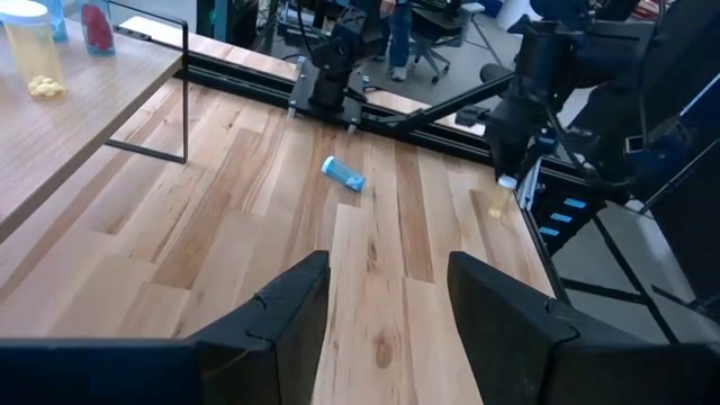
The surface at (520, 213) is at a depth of 62 centimetres.
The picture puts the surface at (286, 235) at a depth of 43 centimetres.
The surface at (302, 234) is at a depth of 44 centimetres.
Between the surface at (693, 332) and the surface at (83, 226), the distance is 247 centimetres.
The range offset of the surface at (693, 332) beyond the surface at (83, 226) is 143 centimetres.
